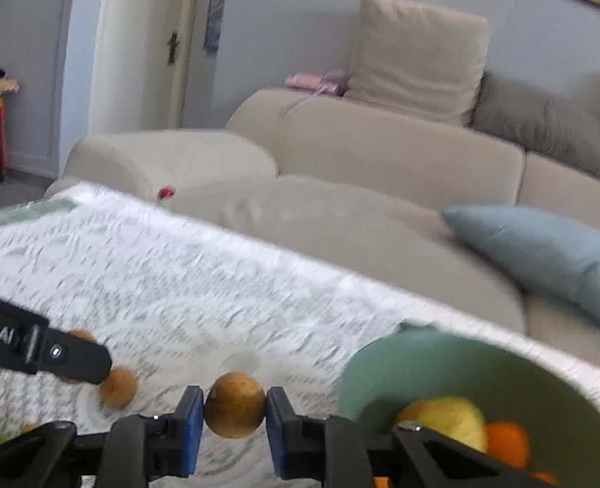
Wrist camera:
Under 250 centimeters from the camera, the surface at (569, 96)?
Yes
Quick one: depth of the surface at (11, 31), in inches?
Roughly 82.0 inches
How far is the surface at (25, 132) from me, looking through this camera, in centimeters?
Roughly 219.4 centimeters
